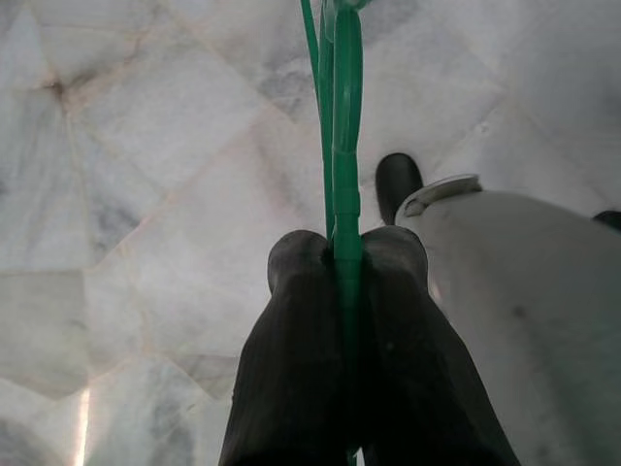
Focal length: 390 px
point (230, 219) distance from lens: 637 millimetres
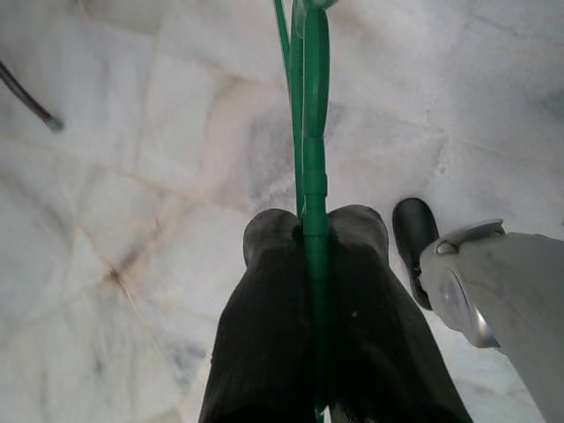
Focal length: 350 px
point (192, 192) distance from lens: 690 millimetres
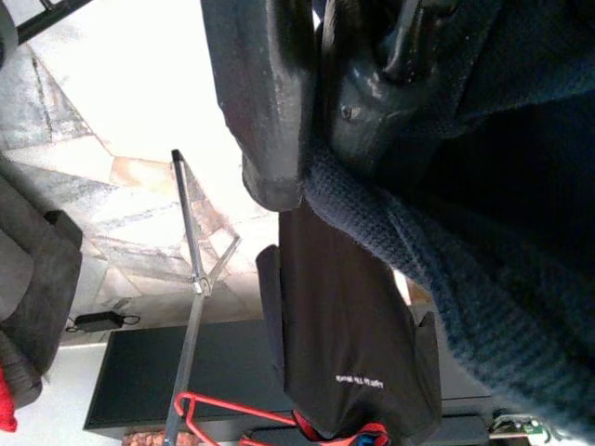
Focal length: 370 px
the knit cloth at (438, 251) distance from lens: 60 millimetres
